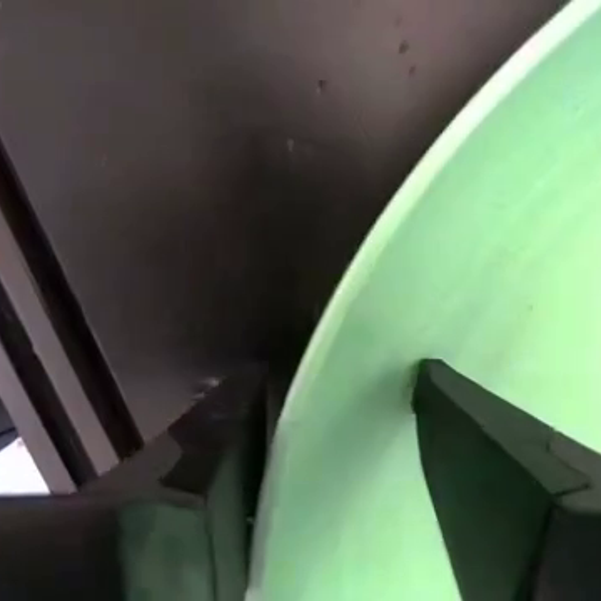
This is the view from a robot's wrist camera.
Give the up/down error between the gripper's forward axis and the light green plate at (593,256), measured in the wrist camera view. A rough figure will do. Tell me briefly. Answer: Offset is 1 inch up.
To get my fingers lined up with the light green plate at (593,256), which way and how far do I move sideways? A rough figure will do. Tell me briefly. Answer: Best guess: 2 inches to the right.
